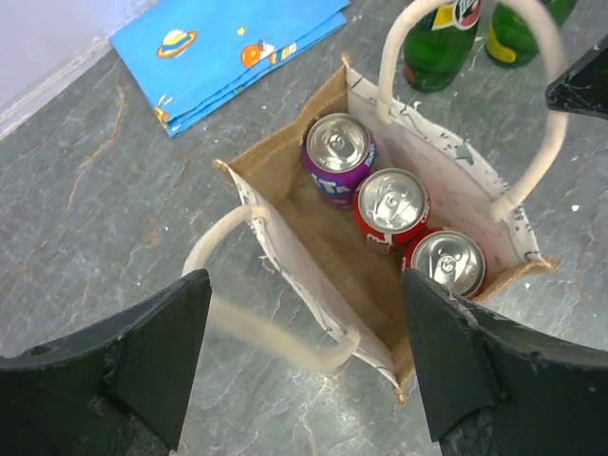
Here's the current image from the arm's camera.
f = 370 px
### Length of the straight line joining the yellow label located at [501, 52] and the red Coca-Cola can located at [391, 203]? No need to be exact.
256 mm

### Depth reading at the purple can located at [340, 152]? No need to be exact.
312 mm

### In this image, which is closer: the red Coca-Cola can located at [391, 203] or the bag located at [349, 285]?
The red Coca-Cola can

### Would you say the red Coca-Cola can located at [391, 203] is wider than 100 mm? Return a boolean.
False

